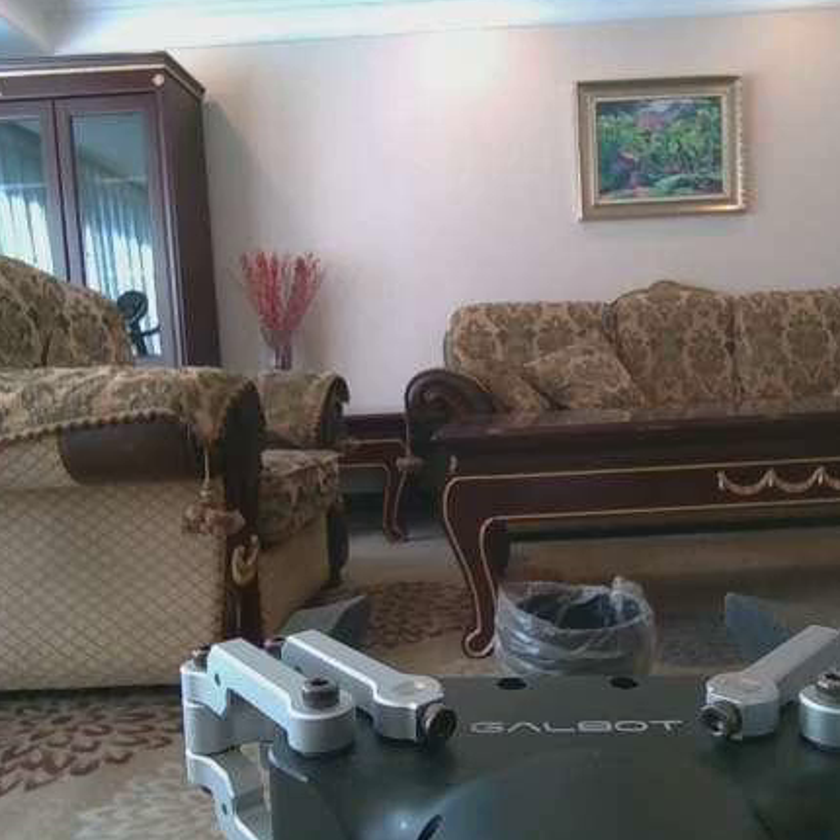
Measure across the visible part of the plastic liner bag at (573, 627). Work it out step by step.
True size: about 22.9 cm
Edges: (497, 627), (655, 627)
Size in the image = 655 - 497 = 158 px
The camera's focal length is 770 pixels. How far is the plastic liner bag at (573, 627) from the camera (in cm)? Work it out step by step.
Depth = focal length * true size / size in the image = 770 * 22.9 / 158 = 111.6 cm
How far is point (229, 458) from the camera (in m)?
1.507
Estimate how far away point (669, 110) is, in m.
3.623
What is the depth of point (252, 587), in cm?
159.8
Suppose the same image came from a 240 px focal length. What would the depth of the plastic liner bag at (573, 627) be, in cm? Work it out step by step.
Depth = focal length * true size / size in the image = 240 * 22.9 / 158 = 34.8 cm
